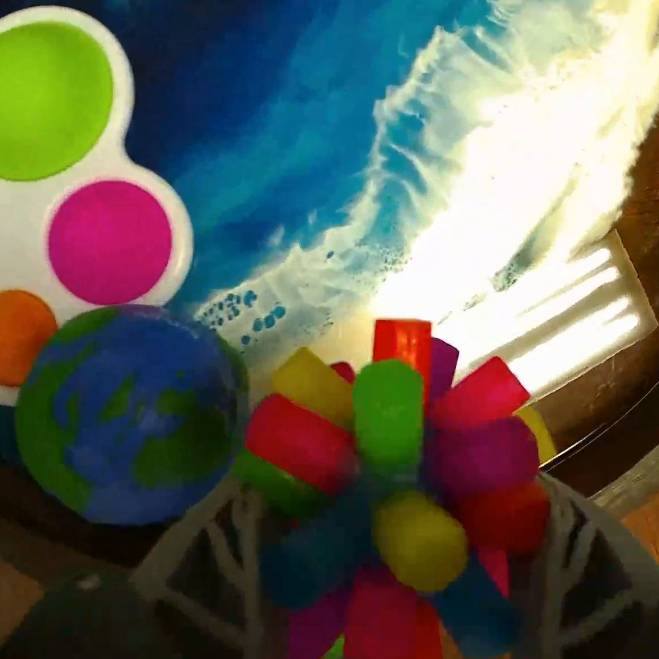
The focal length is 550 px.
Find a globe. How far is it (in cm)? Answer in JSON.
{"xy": [126, 414], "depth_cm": 13.1}
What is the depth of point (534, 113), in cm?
20.9
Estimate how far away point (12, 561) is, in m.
0.149
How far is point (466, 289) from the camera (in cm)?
20.6
